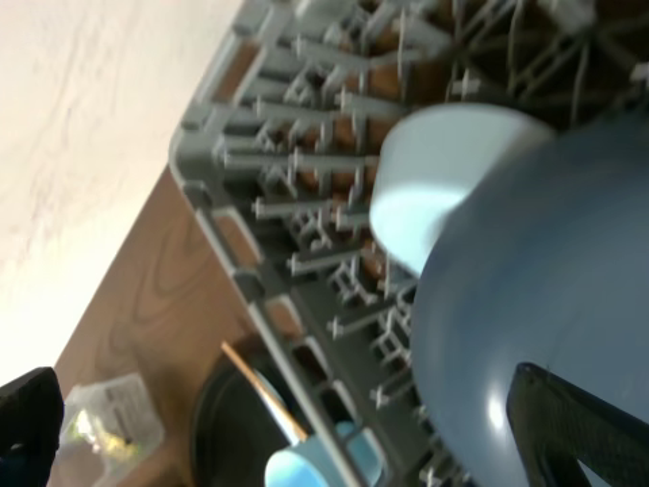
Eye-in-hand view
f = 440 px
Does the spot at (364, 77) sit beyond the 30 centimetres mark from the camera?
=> yes
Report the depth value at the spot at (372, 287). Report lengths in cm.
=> 37.9 centimetres
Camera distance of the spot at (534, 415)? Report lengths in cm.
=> 9.0 centimetres
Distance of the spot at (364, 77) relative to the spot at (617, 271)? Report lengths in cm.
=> 25.0 centimetres
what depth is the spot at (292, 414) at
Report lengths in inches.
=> 18.0 inches
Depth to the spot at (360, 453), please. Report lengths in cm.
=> 31.8 centimetres
